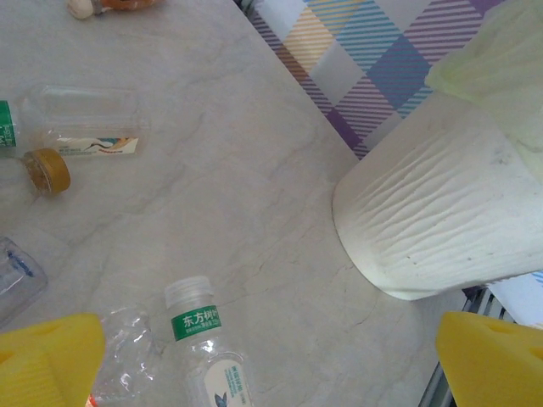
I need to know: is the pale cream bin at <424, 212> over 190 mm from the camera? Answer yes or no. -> yes
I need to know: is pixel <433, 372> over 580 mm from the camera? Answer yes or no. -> no
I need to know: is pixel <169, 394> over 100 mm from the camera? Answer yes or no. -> yes
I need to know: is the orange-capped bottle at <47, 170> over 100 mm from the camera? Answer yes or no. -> yes
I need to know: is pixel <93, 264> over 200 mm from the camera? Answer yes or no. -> yes
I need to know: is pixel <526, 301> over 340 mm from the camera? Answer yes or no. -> yes
